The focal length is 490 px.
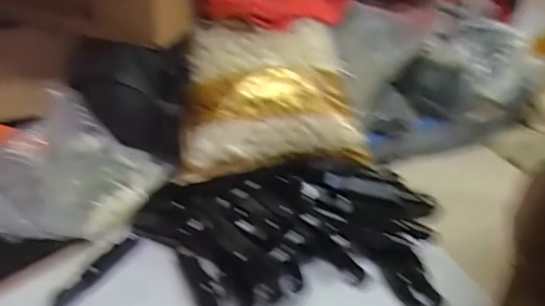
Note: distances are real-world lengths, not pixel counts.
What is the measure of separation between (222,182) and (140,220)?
0.11 metres

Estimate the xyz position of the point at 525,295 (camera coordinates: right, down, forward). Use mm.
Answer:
(305, 171, 578)

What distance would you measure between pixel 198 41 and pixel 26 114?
0.23 meters

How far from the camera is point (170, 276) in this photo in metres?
0.53

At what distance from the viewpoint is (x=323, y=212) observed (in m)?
0.58

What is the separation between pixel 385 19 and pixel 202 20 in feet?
0.90

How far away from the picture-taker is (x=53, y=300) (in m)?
0.49

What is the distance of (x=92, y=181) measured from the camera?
55.6 centimetres

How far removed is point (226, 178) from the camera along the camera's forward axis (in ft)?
1.96

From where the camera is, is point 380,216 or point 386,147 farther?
point 386,147

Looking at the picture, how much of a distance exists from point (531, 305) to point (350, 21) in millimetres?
444

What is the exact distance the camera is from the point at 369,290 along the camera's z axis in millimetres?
541

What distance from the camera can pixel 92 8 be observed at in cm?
63.6

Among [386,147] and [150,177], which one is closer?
[150,177]

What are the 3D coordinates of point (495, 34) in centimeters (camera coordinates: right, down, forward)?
(32.6, -17.3, 72.0)

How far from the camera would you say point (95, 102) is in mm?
590

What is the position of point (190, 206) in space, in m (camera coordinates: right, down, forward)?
(-0.099, 0.066, 0.598)

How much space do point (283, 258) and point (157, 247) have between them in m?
0.15

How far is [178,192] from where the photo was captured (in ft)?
1.98

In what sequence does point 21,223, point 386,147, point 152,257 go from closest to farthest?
point 21,223 → point 152,257 → point 386,147

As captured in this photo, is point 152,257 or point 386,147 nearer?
point 152,257

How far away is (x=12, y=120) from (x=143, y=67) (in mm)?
174

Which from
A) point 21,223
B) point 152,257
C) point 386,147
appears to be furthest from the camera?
point 386,147
